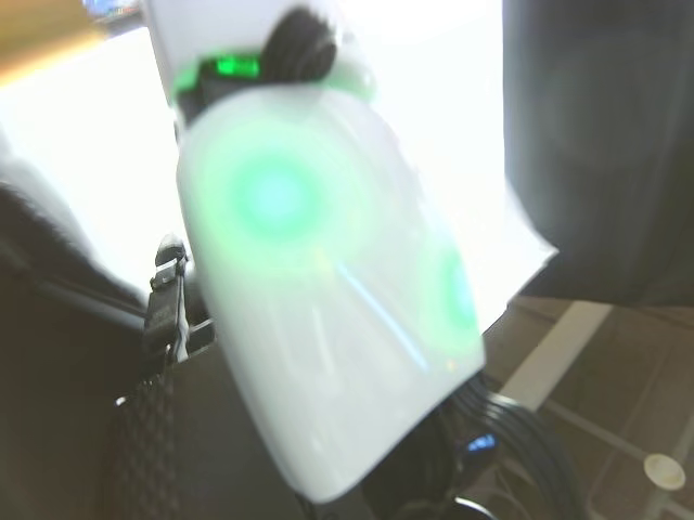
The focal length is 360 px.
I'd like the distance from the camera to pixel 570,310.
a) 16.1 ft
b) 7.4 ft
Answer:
b) 7.4 ft
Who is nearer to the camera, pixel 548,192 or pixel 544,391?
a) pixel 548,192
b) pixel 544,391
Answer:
a) pixel 548,192
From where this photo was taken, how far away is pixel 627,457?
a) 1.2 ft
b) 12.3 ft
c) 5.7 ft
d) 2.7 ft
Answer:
c) 5.7 ft
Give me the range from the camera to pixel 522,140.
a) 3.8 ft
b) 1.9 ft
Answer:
b) 1.9 ft
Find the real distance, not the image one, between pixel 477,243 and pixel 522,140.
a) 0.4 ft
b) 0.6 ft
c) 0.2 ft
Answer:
b) 0.6 ft
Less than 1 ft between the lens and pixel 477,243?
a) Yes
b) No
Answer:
b) No
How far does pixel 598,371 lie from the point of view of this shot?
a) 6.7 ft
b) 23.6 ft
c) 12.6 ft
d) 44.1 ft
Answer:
a) 6.7 ft
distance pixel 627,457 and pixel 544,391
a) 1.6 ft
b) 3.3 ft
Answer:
a) 1.6 ft
